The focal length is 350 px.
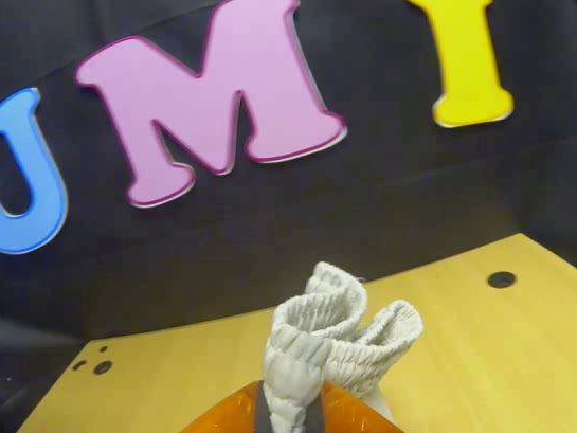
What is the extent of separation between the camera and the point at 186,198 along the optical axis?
0.547m

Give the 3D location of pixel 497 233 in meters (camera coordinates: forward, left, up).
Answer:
(0.617, -0.439, -0.034)

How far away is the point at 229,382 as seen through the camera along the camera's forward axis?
1.622 feet

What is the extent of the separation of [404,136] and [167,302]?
57.6 centimetres

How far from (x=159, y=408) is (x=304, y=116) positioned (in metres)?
0.593

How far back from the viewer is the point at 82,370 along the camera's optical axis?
618mm

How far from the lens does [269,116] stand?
49.1cm

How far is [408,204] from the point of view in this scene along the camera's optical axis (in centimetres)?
57.8

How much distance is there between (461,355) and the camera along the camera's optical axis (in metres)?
0.393

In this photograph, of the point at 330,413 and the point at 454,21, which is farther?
the point at 454,21

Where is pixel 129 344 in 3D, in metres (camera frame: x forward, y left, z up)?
(0.680, 0.374, -0.336)

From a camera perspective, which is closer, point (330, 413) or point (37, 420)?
point (330, 413)

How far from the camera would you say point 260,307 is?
0.666 m

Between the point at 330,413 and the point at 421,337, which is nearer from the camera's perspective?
the point at 330,413

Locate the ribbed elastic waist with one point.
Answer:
(338, 328)

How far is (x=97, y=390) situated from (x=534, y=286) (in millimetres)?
864

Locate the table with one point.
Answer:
(558, 397)

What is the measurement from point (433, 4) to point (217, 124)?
42.0 cm

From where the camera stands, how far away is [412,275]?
0.622 metres
